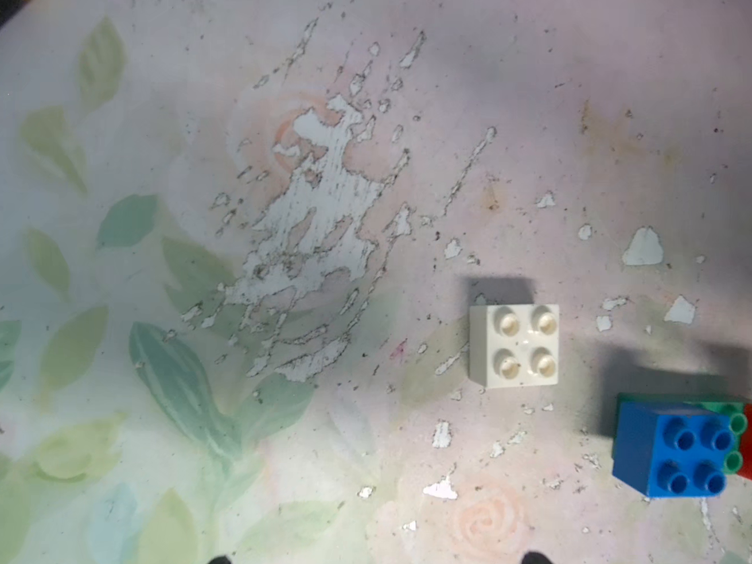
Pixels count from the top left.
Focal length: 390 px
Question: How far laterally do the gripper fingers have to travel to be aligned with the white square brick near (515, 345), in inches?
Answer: 2.2 in right

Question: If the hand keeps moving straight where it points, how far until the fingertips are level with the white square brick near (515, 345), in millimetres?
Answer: 76 mm

